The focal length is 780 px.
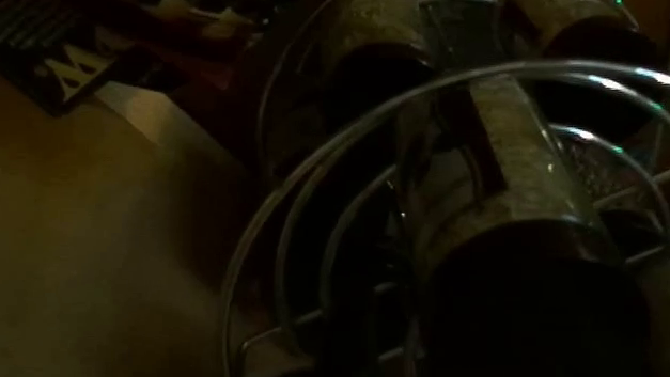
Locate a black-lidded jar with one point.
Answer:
(539, 319)

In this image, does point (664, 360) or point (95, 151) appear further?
point (95, 151)

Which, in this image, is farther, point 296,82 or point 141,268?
point 296,82

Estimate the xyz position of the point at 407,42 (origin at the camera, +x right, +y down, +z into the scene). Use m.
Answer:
(0.025, -0.050, 0.268)

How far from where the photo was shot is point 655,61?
0.861 feet

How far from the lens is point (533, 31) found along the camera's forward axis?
0.938 feet

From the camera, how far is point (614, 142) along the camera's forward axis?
233 millimetres

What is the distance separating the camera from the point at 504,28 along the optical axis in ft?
1.032

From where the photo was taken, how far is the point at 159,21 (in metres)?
0.247

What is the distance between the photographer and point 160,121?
343 mm

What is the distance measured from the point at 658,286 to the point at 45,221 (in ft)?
0.632

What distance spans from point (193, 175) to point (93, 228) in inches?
2.84

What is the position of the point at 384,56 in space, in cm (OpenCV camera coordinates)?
(1.7, -4.4, 26.4)

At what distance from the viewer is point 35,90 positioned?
0.926 ft

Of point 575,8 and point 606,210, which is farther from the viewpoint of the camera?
point 575,8

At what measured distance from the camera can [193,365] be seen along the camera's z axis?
27.2cm

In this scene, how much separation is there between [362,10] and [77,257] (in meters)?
0.129

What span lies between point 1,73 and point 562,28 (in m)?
0.191
